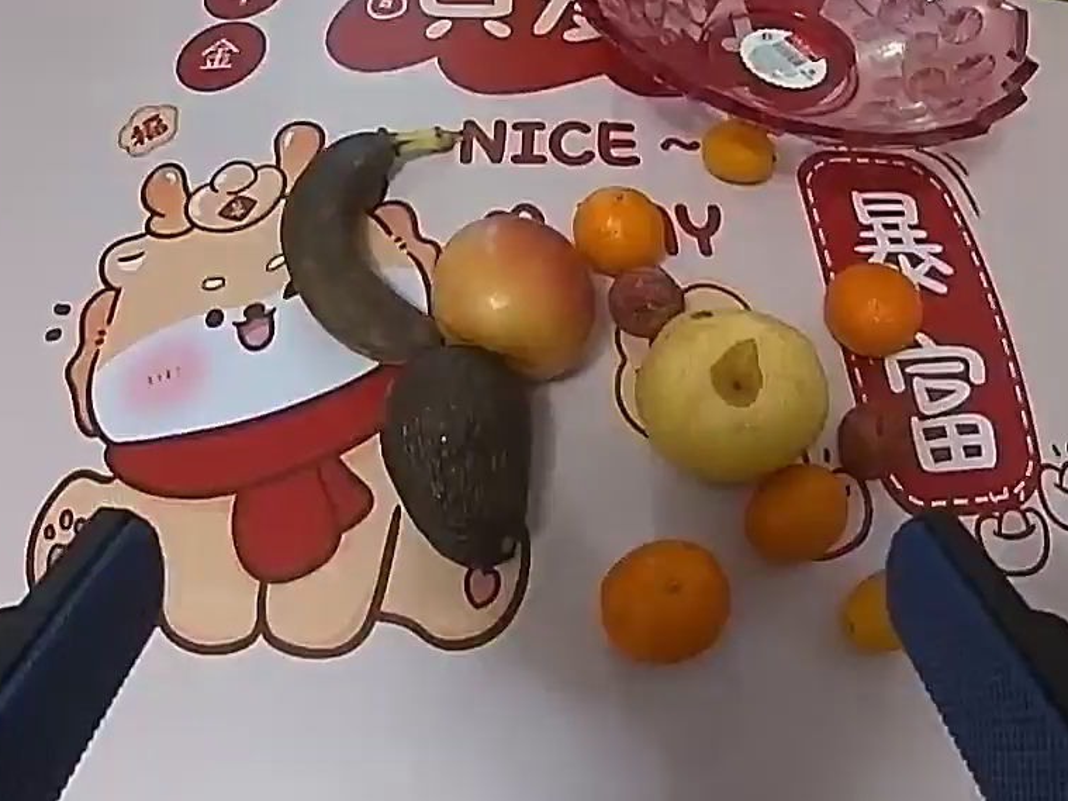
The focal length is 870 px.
Prompt: If a sideways scanning beam hits the yellow pear after the dark banana, is it travelling toward the left or right?
Response: right

Prompt: Which image direction, left or right, takes a centred tool away from the dark banana?
Response: right

Prompt: If the arm swaps the places of the red apple and the yellow pear, which way does the yellow pear travel in the image, right or left?
Response: left

Prompt: In top-left-origin pixel coordinates, would checking whether the y of the avocado exceeds the y of the red apple return true?
Response: yes

